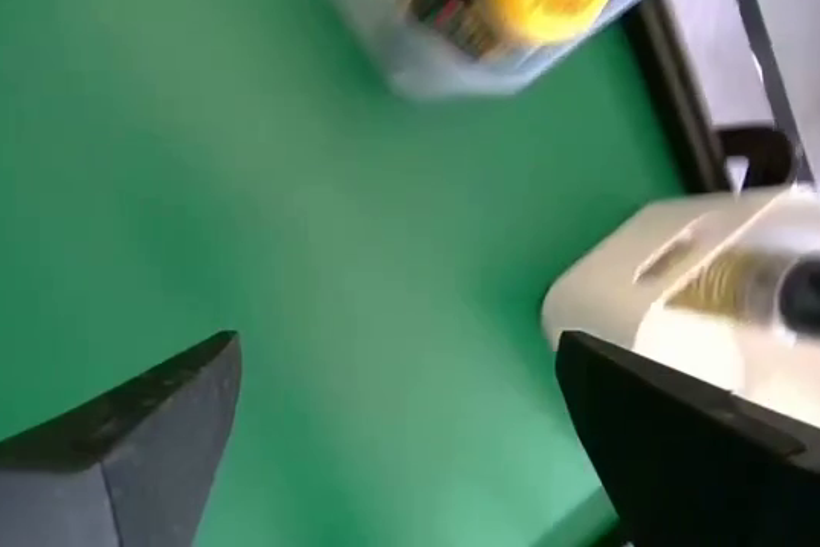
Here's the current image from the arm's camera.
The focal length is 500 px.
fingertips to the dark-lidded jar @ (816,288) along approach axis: 5 inches.
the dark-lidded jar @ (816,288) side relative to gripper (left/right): Right.
